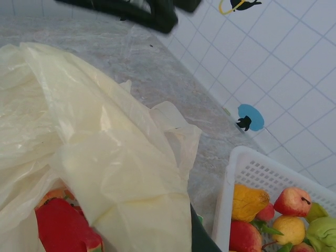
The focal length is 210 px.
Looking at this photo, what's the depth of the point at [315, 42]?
About 43.3 centimetres
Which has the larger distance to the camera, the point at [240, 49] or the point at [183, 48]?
The point at [183, 48]
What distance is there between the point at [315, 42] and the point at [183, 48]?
About 38.1 centimetres
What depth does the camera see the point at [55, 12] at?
About 61.3 centimetres
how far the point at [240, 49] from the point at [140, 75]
About 28.1 centimetres
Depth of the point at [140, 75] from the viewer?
About 56.1 centimetres
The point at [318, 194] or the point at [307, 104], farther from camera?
The point at [307, 104]
